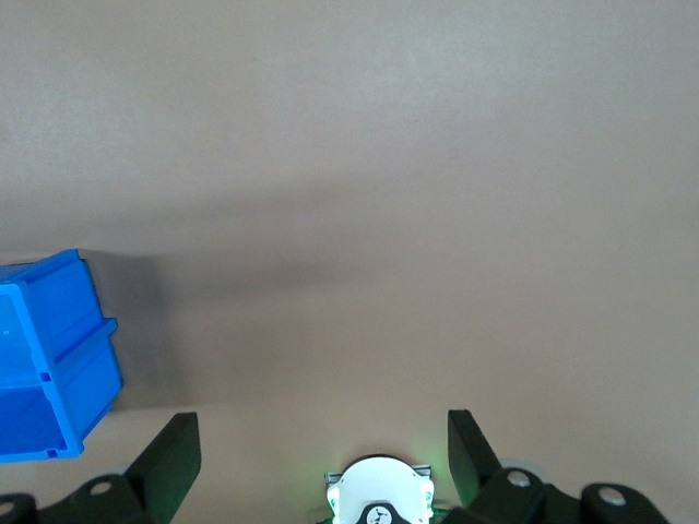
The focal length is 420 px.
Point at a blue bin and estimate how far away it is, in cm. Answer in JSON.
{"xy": [59, 370], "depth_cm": 53.2}
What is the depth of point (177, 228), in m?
0.608
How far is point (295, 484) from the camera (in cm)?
75.4
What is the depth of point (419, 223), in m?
0.599
